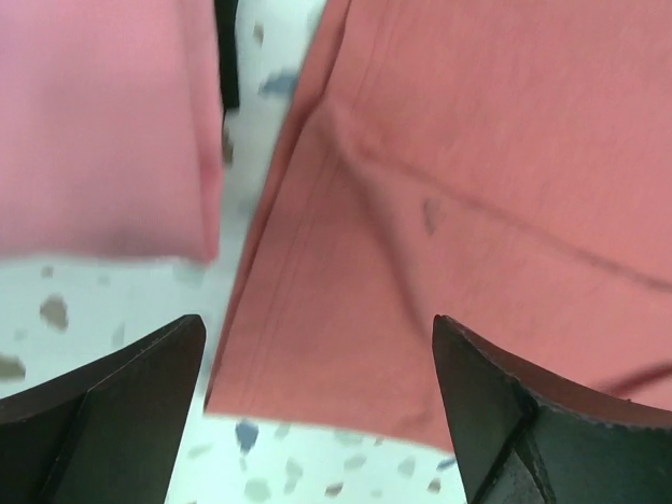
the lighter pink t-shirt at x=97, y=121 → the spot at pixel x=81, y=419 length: 7 cm
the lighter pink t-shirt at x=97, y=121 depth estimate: 10 cm
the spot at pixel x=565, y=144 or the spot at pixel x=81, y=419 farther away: the spot at pixel x=565, y=144
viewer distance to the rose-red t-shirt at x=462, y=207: 21 cm
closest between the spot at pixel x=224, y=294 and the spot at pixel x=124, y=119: the spot at pixel x=124, y=119
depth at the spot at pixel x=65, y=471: 7 cm
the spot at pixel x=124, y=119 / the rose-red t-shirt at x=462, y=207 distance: 16 cm
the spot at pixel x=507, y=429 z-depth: 8 cm
